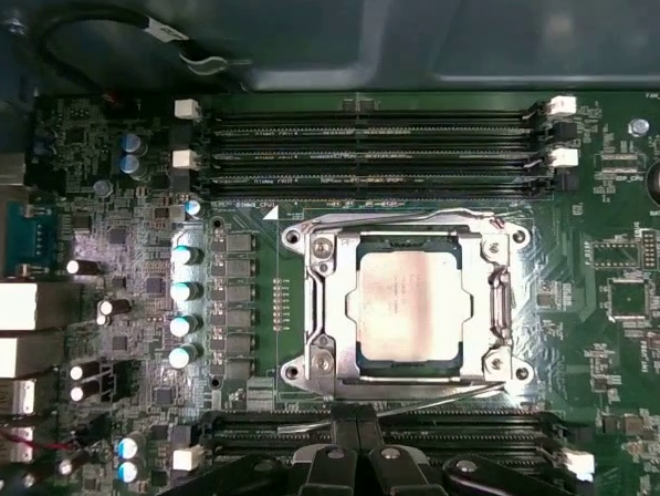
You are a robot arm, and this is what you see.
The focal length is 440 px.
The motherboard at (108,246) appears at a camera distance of 18.5cm.
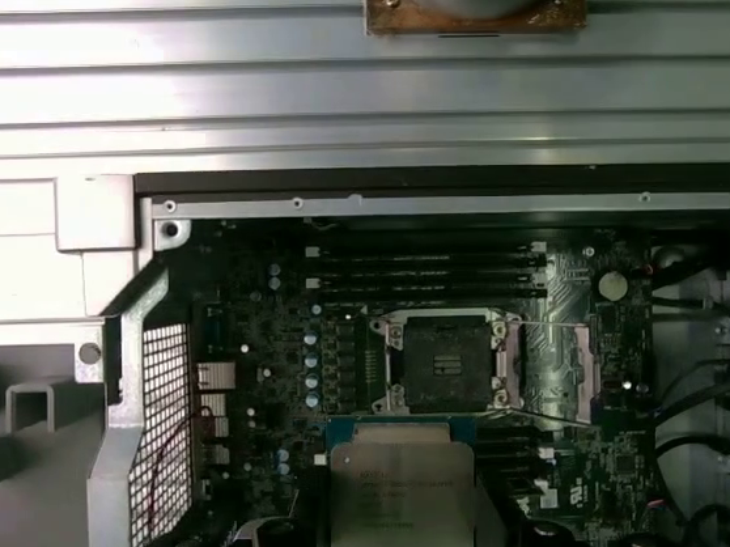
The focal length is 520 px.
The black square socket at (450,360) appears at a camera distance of 34.8cm.
